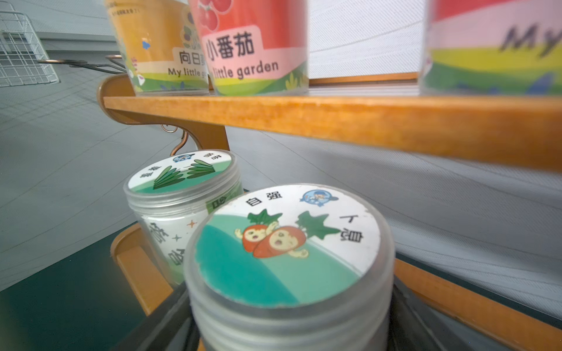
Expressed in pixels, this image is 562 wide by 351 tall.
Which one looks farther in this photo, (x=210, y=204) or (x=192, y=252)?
(x=210, y=204)

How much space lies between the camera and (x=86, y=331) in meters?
0.290

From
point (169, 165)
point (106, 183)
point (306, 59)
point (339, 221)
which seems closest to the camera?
point (339, 221)

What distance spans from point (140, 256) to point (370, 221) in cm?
20.9

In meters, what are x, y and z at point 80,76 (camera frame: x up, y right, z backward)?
(0.189, -0.447, -0.423)

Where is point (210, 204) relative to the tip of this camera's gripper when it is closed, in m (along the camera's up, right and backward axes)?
(0.028, -0.058, -0.051)

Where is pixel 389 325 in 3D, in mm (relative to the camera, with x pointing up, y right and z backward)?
(-60, 42, -81)

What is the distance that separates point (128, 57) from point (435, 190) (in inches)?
16.58

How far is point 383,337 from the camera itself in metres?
0.071

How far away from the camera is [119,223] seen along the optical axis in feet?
1.715

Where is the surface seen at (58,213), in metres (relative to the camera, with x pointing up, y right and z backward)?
(-0.088, -0.508, -0.434)

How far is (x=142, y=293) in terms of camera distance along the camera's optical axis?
153mm

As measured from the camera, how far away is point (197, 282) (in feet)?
0.217

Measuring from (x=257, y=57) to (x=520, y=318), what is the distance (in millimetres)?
222

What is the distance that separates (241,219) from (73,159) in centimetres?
57.8

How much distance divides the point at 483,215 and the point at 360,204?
1.098ft

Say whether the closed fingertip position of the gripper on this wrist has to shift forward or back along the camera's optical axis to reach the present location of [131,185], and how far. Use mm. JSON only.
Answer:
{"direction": "forward", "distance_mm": 51}

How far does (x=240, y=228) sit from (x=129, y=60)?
149 millimetres

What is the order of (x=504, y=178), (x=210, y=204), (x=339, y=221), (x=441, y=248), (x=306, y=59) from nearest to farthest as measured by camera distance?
(x=339, y=221)
(x=306, y=59)
(x=210, y=204)
(x=504, y=178)
(x=441, y=248)

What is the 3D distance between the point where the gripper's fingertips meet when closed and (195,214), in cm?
8.3

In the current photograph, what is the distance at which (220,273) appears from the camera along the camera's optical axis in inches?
2.56

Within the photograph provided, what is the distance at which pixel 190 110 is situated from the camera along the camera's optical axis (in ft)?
0.335

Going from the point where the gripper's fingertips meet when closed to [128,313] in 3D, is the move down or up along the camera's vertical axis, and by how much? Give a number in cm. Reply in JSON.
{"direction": "down", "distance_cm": 15.9}

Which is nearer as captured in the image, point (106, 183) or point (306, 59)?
point (306, 59)

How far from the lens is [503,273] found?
0.984ft

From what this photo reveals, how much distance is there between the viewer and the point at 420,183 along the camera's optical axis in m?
0.341

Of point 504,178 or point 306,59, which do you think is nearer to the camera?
point 306,59
